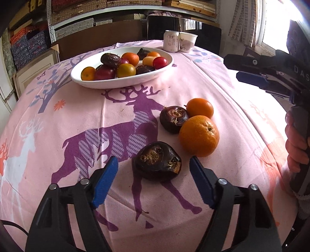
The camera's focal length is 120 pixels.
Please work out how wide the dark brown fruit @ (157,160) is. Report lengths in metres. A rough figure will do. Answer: 0.04 metres
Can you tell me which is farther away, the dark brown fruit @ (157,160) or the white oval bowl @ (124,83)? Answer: The white oval bowl
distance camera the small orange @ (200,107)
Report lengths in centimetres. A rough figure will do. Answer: 15 centimetres
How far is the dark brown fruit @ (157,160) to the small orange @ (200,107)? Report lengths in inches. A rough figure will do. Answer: 4 inches
